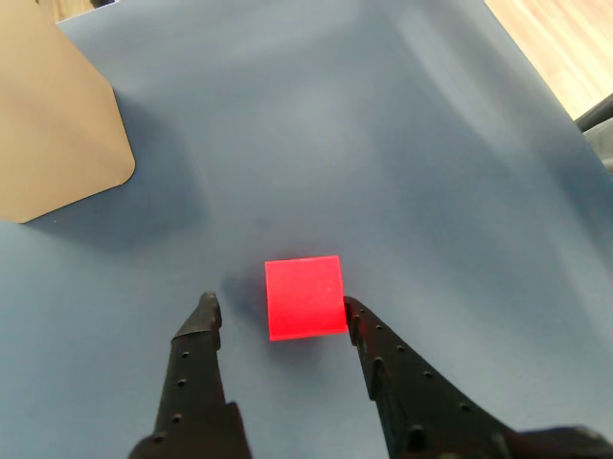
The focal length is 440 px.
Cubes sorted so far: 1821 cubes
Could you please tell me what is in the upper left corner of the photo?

It is a plain tan object with flat sides and a rounded corner.

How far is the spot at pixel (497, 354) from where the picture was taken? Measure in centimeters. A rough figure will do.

approx. 18 cm

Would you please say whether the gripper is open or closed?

It is open.

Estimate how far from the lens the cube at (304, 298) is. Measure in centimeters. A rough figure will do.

approx. 15 cm

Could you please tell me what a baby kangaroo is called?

A baby kangaroo is called a joey.

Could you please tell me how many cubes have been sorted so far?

So far, 1821 cubes have been sorted.

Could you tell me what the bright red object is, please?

The bright red object is a cube.

